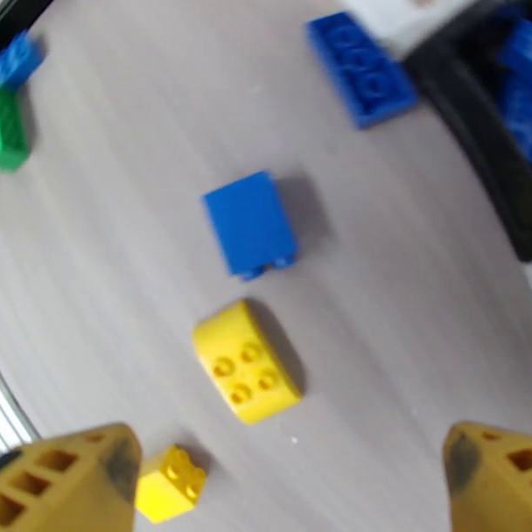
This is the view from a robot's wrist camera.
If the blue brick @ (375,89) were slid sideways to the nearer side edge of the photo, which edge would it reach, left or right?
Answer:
right
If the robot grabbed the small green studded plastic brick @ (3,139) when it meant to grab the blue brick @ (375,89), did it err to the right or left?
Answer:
left
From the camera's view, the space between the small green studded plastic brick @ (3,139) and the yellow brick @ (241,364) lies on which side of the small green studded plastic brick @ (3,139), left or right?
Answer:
right
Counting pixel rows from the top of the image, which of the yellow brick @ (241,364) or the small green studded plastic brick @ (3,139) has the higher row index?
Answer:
the yellow brick
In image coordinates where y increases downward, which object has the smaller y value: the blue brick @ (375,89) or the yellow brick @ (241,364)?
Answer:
the blue brick
